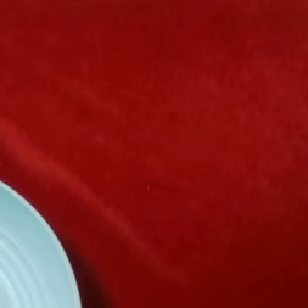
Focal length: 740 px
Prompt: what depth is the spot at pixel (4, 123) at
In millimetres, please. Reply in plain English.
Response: The distance from the camera to the spot at pixel (4, 123) is 476 mm.

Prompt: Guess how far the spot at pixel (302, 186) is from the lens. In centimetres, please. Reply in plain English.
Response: Measured from the camera, the spot at pixel (302, 186) is 46.0 cm away.

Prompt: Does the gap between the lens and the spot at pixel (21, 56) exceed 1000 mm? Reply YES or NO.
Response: NO

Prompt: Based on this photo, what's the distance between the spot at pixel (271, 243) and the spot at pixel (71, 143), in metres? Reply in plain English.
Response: Measured point to point, the spot at pixel (271, 243) and the spot at pixel (71, 143) are 0.136 m apart.

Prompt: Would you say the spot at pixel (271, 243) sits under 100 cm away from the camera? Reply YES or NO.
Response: YES

